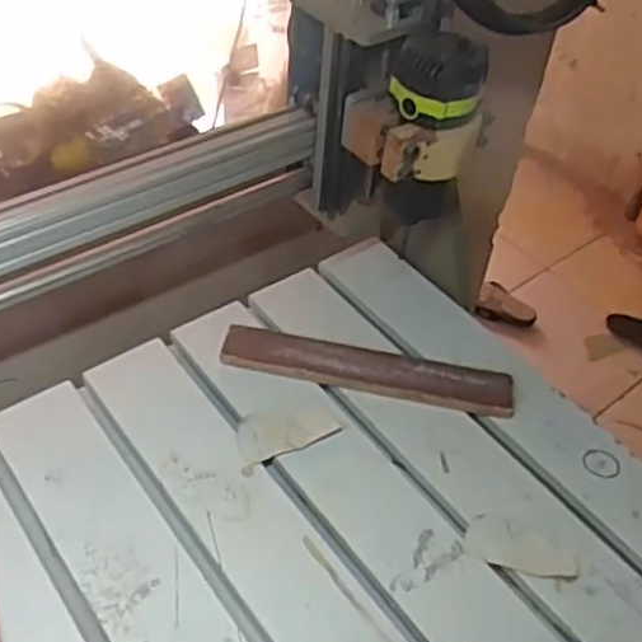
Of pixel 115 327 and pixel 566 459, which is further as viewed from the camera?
pixel 115 327

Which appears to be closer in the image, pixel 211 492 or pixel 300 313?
pixel 211 492

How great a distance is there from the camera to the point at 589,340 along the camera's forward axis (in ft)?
6.283

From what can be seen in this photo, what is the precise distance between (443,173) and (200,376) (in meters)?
0.316

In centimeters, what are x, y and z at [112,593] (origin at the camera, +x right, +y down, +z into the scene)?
(-17.2, 22.4, 64.0)

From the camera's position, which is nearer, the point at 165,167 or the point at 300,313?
the point at 165,167

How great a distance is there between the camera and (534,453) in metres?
0.770

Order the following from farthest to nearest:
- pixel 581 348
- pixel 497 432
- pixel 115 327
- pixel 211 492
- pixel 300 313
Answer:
pixel 581 348 → pixel 115 327 → pixel 300 313 → pixel 497 432 → pixel 211 492

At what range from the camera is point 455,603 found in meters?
0.655

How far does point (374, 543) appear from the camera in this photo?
688 millimetres

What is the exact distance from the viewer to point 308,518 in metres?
0.701

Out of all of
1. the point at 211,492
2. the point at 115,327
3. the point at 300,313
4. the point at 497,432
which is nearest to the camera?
the point at 211,492

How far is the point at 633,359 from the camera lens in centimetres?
188.9

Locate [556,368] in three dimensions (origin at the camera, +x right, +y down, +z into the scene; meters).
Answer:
(0.578, 0.116, 1.912)

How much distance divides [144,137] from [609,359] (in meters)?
1.303

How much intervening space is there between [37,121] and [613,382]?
1440 millimetres

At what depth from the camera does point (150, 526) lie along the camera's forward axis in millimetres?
682

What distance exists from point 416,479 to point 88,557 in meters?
0.301

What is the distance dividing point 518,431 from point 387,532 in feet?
0.601

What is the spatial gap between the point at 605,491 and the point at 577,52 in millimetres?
1706

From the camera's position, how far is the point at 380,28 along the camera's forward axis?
0.663 meters

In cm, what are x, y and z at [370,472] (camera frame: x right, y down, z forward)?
(4.7, 14.3, 73.6)

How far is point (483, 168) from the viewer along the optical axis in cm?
150.5
